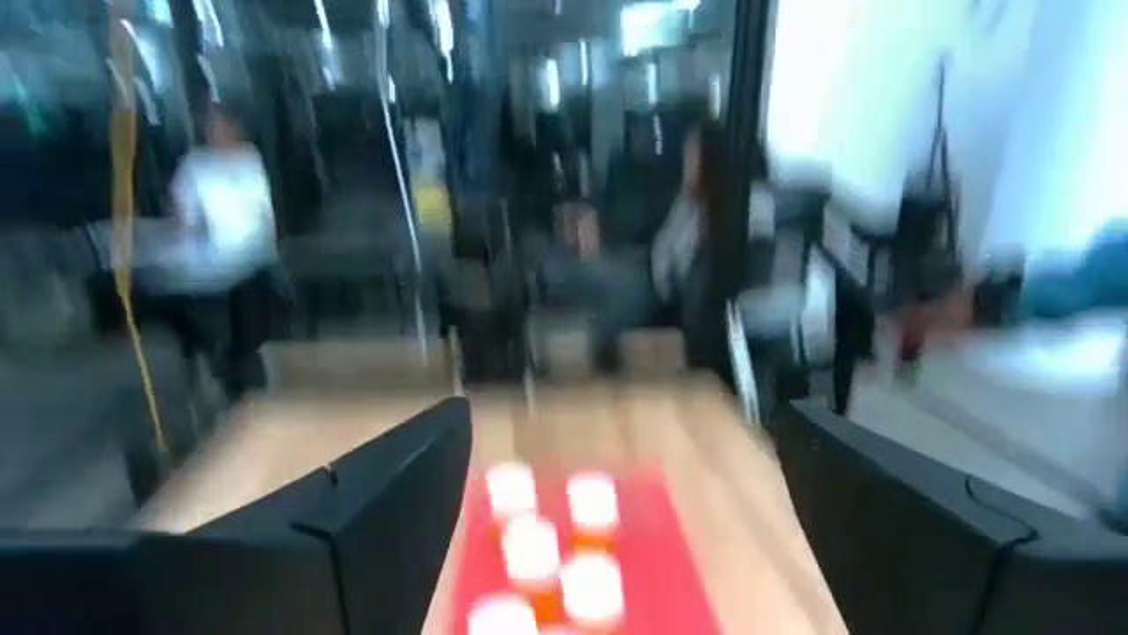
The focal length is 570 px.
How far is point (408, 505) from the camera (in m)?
0.07
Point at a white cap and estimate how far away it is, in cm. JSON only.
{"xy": [589, 574], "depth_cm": 44.2}
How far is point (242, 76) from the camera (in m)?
1.80
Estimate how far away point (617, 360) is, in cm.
105.9
